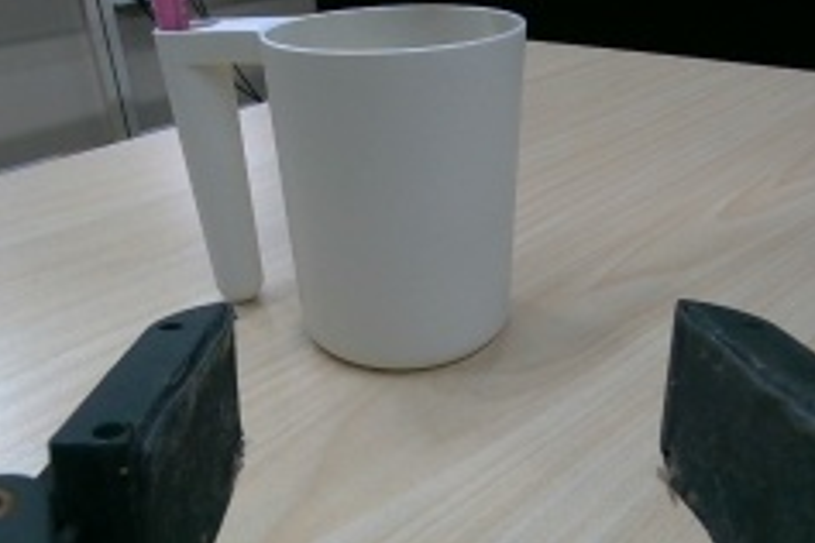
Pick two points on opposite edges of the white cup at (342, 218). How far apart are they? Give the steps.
Real span ~ 11.1 cm
Edges: (342, 12), (342, 355)
Apparent span = 355 - 12 = 343 px
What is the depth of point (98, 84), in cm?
165.7
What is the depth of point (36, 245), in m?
0.339
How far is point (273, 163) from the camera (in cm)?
41.9
